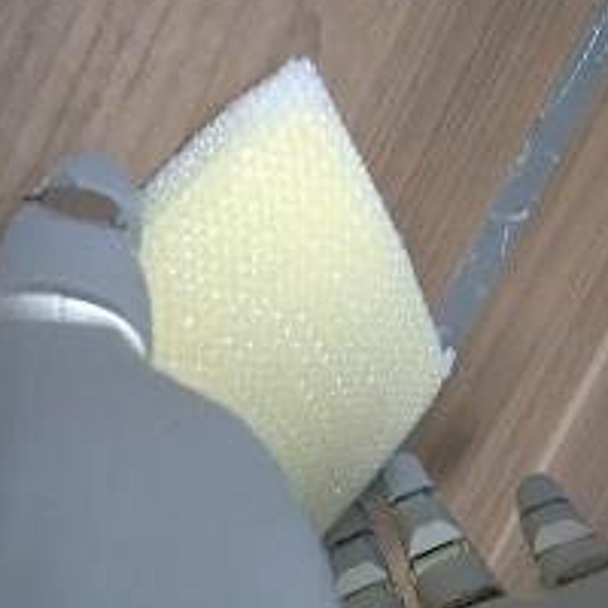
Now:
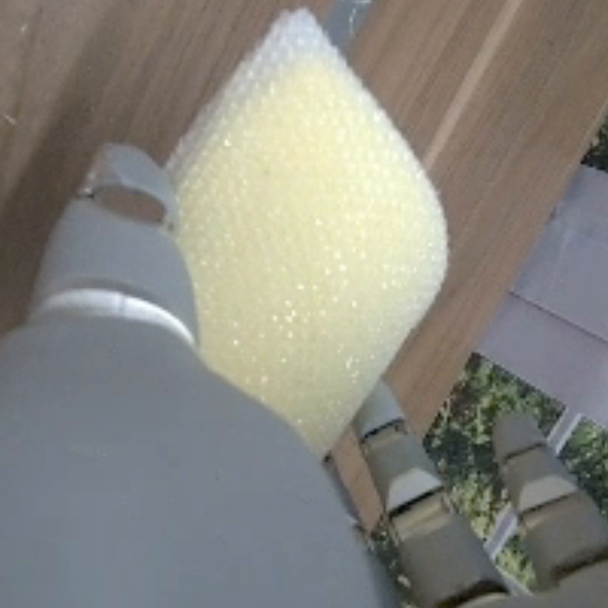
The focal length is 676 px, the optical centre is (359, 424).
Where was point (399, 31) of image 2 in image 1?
[560, 242]
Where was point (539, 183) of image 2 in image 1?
out of view
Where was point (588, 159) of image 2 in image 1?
out of view
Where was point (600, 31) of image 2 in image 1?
out of view
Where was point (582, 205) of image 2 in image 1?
out of view
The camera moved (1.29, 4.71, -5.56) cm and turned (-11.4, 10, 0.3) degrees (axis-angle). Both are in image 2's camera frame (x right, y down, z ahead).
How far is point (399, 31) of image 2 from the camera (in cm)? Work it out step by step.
Match in image 1: (560, 242)
Lens distortion: small, but non-square pixels can throw off triangulation
Estimated depth ≈ 29.3 cm
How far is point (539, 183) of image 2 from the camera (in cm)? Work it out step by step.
Match in image 1: out of view, so can't triangulate
Estimated depth ≈ 46.3 cm
